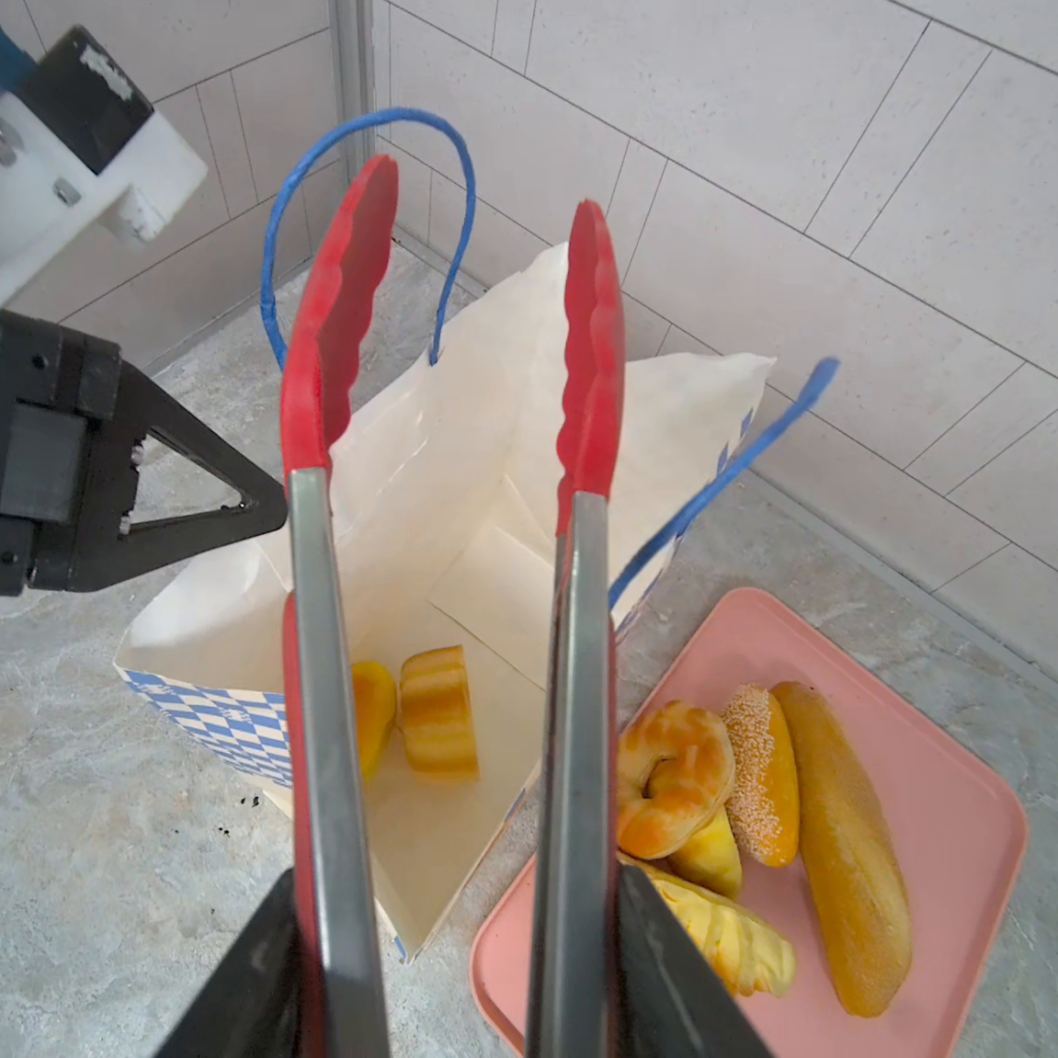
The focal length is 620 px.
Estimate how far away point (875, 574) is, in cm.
56.9
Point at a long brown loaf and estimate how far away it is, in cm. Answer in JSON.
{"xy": [848, 848], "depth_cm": 40.9}
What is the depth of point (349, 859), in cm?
8.6
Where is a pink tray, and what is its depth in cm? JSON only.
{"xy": [959, 822], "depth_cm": 47.3}
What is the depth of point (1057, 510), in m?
0.475
